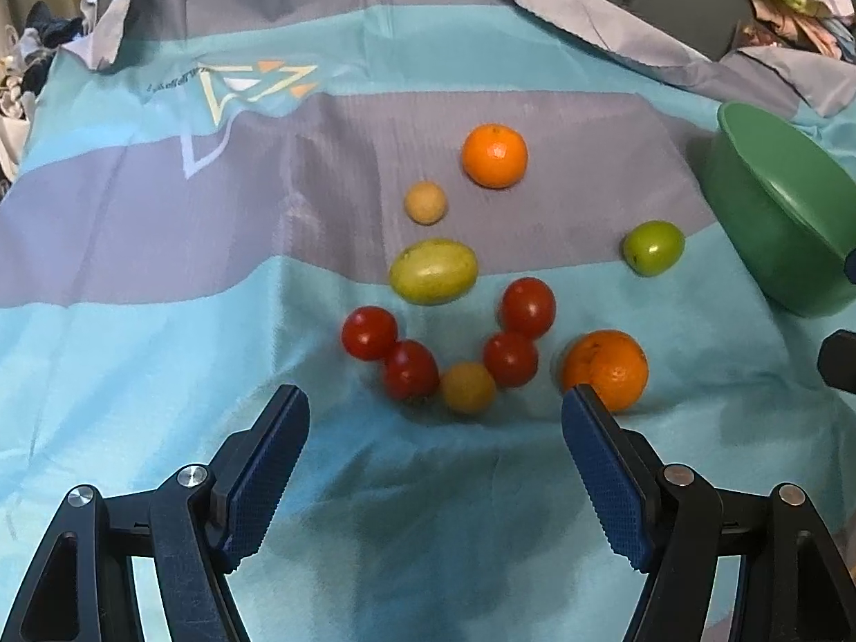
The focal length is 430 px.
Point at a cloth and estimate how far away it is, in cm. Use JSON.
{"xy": [197, 217], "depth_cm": 25.1}
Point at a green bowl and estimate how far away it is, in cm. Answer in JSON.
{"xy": [788, 207], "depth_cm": 19.6}
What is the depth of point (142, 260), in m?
0.226
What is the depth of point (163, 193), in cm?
26.1
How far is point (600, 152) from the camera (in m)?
0.314
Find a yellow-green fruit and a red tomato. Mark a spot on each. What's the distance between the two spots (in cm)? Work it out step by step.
Yellow-green fruit: pixel (435, 269), depth ≈ 21.4 cm
Red tomato: pixel (370, 332), depth ≈ 19.6 cm
Offset across the image ≈ 4.2 cm
Depth offset = 21.4 - 19.6 = 1.8 cm
Straight-line distance = √(offset across the image² + depth offset²) = √(4.2² + 1.8²) = 4.6 cm
